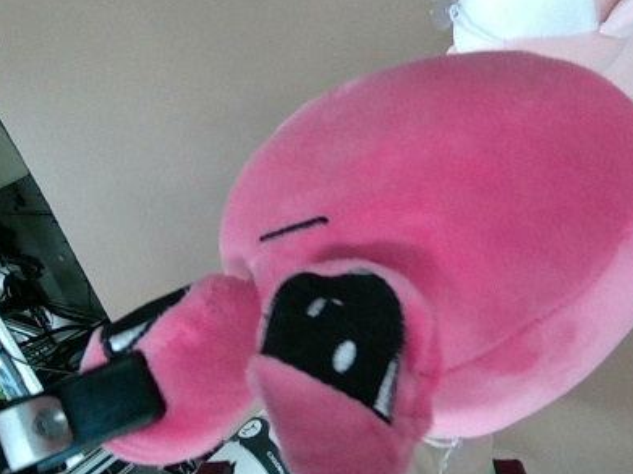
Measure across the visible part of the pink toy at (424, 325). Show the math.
True size ≈ 8.3 cm
Edge pixels: (250, 161), (522, 417)
Size in the image = √((522 - 250)² + (417 - 161)²) = 374 px
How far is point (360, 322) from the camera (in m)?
0.099
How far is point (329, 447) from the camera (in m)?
0.095
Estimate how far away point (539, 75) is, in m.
0.136
